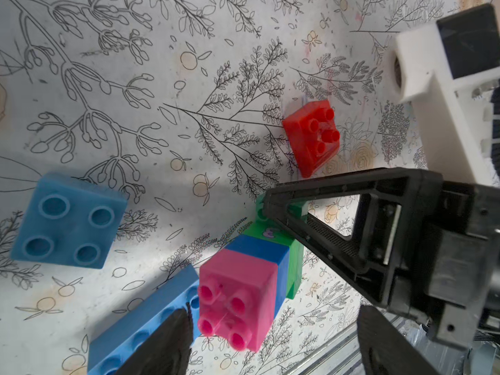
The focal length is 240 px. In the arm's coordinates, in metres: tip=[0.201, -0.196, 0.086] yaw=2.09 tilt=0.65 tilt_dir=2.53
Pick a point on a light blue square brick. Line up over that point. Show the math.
Light blue square brick: pixel (68, 222)
Spot straight below the gripper: (262, 306)
Offset right in the image ≈ -0.064 m
Offset up in the image ≈ 0.034 m
Image right, in the arm's axes = (cos(yaw), sin(yaw)) = (cos(2.09), sin(2.09)) = (-0.496, 0.868)
Image up, in the arm's axes = (-sin(yaw), cos(yaw)) = (-0.868, -0.496)
Move = offset right · image right + offset up · image up = -0.064 · (-0.496, 0.868) + 0.034 · (-0.868, -0.496) = (0.002, -0.072) m
Target = tip + move = (0.201, -0.196) + (0.002, -0.072) = (0.203, -0.268) m
Length of the move = √(0.002² + (-0.072)²) = 0.072 m
Lined up before the move (within 0.02 m)? 0.072 ≥ 0.02, so no
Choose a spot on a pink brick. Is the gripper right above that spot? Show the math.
Pink brick: pixel (237, 299)
Spot straight below the gripper: (262, 306)
Offset right in the image ≈ -0.007 m
Offset up in the image ≈ 0.002 m
Image right, in the arm's axes = (cos(yaw), sin(yaw)) = (cos(2.09), sin(2.09)) = (-0.496, 0.868)
Image up, in the arm's axes = (-sin(yaw), cos(yaw)) = (-0.868, -0.496)
Move = offset right · image right + offset up · image up = -0.007 · (-0.496, 0.868) + 0.002 · (-0.868, -0.496) = (0.002, -0.007) m
Target = tip + move = (0.201, -0.196) + (0.002, -0.007) = (0.203, -0.203) m
Length of the move = √(0.002² + (-0.007)²) = 0.007 m
Lined up (within 0.02 m)? 0.007 < 0.02, so yes
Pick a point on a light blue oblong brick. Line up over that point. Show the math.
Light blue oblong brick: pixel (145, 327)
Spot straight below the gripper: (262, 306)
Offset right in the image ≈ -0.040 m
Offset up in the image ≈ -0.026 m
Image right, in the arm's axes = (cos(yaw), sin(yaw)) = (cos(2.09), sin(2.09)) = (-0.496, 0.868)
Image up, in the arm's axes = (-sin(yaw), cos(yaw)) = (-0.868, -0.496)
Move = offset right · image right + offset up · image up = -0.040 · (-0.496, 0.868) + (-0.026) · (-0.868, -0.496) = (0.042, -0.022) m
Target = tip + move = (0.201, -0.196) + (0.042, -0.022) = (0.243, -0.218) m
Length of the move = √(0.042² + (-0.022)²) = 0.047 m
Lined up before the move (within 0.02 m)? 0.047 ≥ 0.02, so no
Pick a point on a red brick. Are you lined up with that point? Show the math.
Red brick: pixel (312, 135)
Spot straight below the gripper: (262, 306)
Offset right in the image ≈ 0.075 m
Offset up in the image ≈ 0.065 m
Image right, in the arm's axes = (cos(yaw), sin(yaw)) = (cos(2.09), sin(2.09)) = (-0.496, 0.868)
Image up, in the arm's axes = (-sin(yaw), cos(yaw)) = (-0.868, -0.496)
Move = offset right · image right + offset up · image up = 0.075 · (-0.496, 0.868) + 0.065 · (-0.868, -0.496) = (-0.094, 0.033) m
Target = tip + move = (0.201, -0.196) + (-0.094, 0.033) = (0.107, -0.163) m
Length of the move = √((-0.094)² + 0.033²) = 0.100 m
Lined up (within 0.02 m)? 0.100 ≥ 0.02, so no
